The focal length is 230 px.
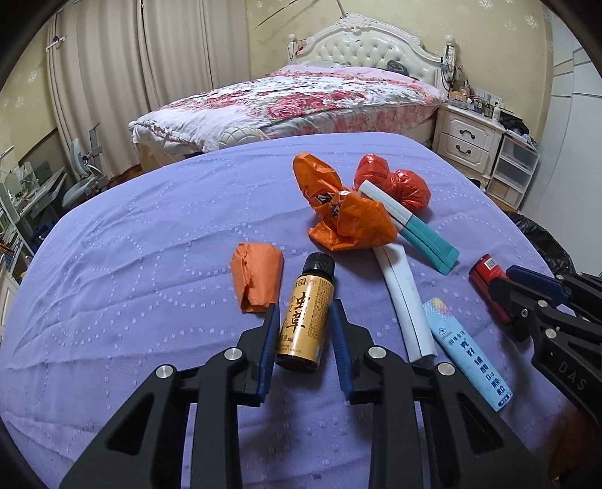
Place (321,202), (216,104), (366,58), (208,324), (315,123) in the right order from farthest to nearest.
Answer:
(366,58)
(216,104)
(315,123)
(321,202)
(208,324)

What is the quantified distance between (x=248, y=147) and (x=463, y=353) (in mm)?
370

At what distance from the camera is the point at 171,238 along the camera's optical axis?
0.194m

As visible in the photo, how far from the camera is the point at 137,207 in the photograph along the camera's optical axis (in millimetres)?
245

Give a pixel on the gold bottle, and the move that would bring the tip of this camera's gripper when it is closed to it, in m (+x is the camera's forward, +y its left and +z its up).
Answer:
[306,324], offset (-0.022, -0.001, 0.000)

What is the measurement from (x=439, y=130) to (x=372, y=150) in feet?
5.145

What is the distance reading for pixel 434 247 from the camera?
15.2cm

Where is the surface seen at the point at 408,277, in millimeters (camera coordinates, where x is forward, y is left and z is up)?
(137, -66, -16)

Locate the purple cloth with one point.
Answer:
[132, 233]

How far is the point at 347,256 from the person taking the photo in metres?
0.166

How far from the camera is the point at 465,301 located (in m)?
0.132

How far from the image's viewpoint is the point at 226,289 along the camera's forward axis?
0.501ft

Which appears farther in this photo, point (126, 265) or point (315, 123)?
point (315, 123)

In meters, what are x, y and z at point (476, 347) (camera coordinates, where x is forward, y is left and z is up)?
(0.100, -0.102, -0.057)

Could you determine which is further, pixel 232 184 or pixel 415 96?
pixel 415 96

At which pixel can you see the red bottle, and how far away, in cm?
(485, 280), 12.4 cm

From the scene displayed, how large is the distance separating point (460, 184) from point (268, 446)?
318 mm

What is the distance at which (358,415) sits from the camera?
0.093 meters

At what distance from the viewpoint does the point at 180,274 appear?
16.3 centimetres

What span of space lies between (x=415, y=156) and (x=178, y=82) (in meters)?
2.795
